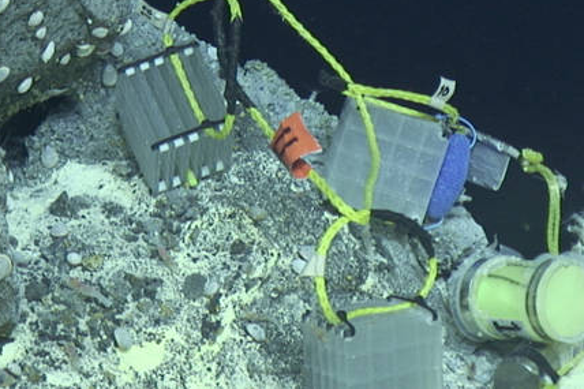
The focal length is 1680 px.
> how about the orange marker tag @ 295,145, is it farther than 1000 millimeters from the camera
yes
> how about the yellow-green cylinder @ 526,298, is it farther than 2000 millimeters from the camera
no
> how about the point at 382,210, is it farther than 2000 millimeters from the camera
no
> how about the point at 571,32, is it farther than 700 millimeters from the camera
yes
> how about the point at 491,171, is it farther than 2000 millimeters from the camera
no
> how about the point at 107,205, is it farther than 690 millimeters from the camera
yes
